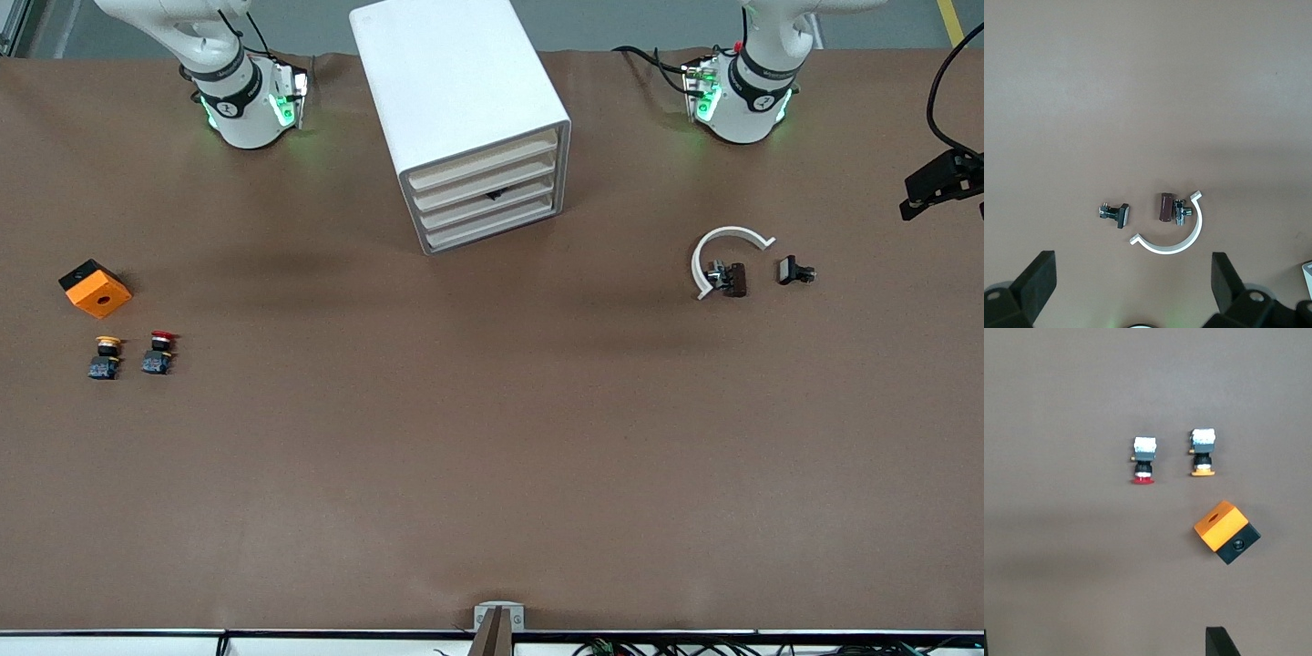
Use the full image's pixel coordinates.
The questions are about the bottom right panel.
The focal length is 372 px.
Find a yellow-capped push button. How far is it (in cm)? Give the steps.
Location: (1202, 450)
Edges: (1201, 476), (1202, 428)
Size in pixels = √((1202 − 1201)² + (476 − 428)²) = 48 px
Physical size ≈ 7.8 cm
Depth = focal length × physical size / size in pixels = 372 × 7.8 / 48 = 60.4 cm
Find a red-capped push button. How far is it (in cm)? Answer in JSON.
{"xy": [1145, 461], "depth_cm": 61.4}
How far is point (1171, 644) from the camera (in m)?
0.690
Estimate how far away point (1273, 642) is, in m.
0.685
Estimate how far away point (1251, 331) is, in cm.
60.1
